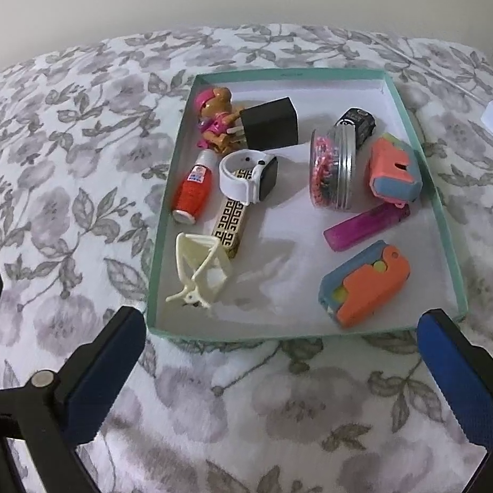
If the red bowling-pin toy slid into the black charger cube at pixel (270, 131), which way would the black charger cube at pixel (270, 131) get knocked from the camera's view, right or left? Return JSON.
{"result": "right"}

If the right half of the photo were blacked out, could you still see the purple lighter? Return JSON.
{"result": "no"}

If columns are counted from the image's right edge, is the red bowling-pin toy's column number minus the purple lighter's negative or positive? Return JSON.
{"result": "positive"}

